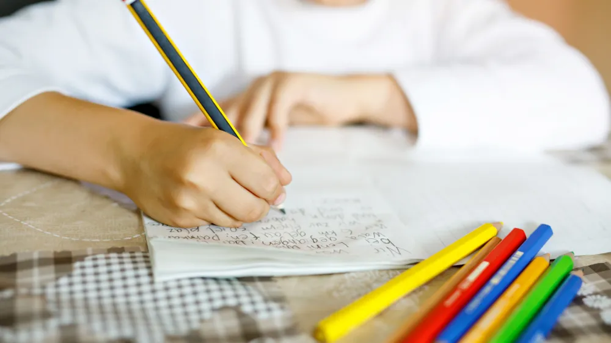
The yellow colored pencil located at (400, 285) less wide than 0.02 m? Yep
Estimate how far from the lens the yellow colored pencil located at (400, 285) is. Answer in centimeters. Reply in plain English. The camera sees the yellow colored pencil located at (400, 285) at a depth of 36.4 cm.
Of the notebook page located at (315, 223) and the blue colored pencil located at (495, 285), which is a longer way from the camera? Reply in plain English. Ranking the notebook page located at (315, 223) and the blue colored pencil located at (495, 285) by depth, the farther comes out as the notebook page.
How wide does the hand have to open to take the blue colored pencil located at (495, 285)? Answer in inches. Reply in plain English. The physical width of the blue colored pencil located at (495, 285) comes out to 0.3 in.
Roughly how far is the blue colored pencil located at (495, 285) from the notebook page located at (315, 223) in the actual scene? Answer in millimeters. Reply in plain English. distance from the blue colored pencil located at (495, 285) to the notebook page located at (315, 223) is roughly 121 mm
